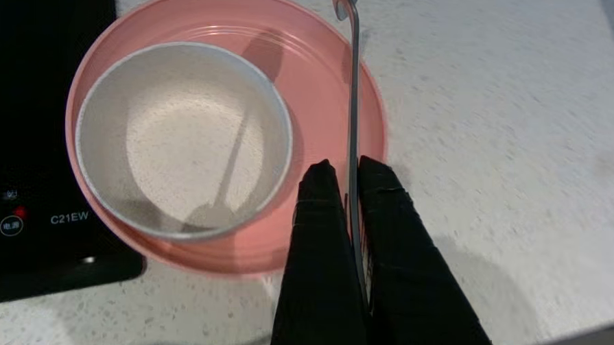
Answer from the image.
Input: What's the distance to the point at (x=213, y=280) from the camera position?
A: 2.9 cm B: 13.4 cm C: 6.3 cm D: 28.7 cm
Output: D
Input: Range to the point at (x=366, y=30)?
A: 37.4 cm B: 73.5 cm C: 144.7 cm
Output: A
Input: Which is more close to camera, the point at (x=190, y=238) or the point at (x=288, y=46)?
A: the point at (x=190, y=238) B: the point at (x=288, y=46)
Output: A
Input: Estimate the distance that separates the point at (x=98, y=217) and the point at (x=190, y=238).
A: 7.1 cm B: 14.1 cm
Output: A
Input: Tell me how far into the scene the point at (x=169, y=269) sits, measured from the camera.
A: 28.5 cm B: 13.8 cm
Output: A
Input: Checking: how far is the point at (x=150, y=39) from my camera right now?
A: 87.3 cm B: 30.6 cm C: 61.5 cm D: 43.4 cm
Output: B
Input: How far away from the viewer does the point at (x=98, y=217) sit?
A: 15.9 cm B: 27.9 cm
Output: B
Input: Based on this photo, what's the distance between the point at (x=169, y=269) and the point at (x=366, y=30)?
A: 24.3 cm B: 13.4 cm C: 7.4 cm
Output: A
